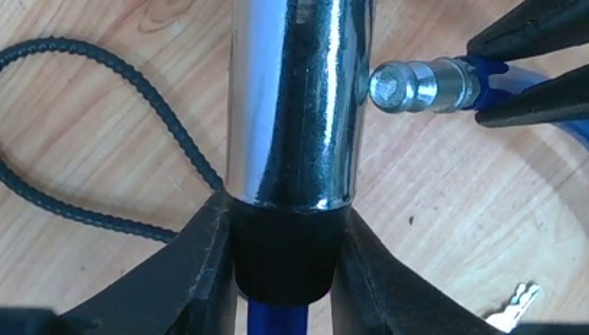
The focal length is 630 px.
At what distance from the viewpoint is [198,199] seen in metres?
0.242

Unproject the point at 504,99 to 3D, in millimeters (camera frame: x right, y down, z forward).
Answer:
(46, -15, 136)

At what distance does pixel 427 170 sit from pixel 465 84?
0.133m

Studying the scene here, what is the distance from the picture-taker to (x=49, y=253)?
235 millimetres

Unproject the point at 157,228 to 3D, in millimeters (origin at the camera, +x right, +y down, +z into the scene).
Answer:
(-51, 22, 234)

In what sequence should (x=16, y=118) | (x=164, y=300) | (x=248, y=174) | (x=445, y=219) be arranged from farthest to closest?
(x=445, y=219) → (x=16, y=118) → (x=248, y=174) → (x=164, y=300)

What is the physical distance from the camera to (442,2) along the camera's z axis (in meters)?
0.249

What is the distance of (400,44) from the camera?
248 millimetres

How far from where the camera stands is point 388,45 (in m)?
0.248

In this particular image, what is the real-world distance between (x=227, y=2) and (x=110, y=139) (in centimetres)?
6.8

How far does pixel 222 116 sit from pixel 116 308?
6.43 inches

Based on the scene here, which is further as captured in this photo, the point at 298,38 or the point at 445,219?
the point at 445,219

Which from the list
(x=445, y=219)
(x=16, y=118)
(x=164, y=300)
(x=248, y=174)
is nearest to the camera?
(x=164, y=300)

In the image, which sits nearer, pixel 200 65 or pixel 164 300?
pixel 164 300

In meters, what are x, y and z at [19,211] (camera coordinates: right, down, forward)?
(-0.102, 0.016, 0.232)

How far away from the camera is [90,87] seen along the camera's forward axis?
0.231m

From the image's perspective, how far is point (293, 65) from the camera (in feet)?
0.335

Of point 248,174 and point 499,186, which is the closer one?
point 248,174

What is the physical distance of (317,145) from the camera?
4.23 inches

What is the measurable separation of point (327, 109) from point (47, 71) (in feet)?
0.520

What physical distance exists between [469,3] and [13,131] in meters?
0.184

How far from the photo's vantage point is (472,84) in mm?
127
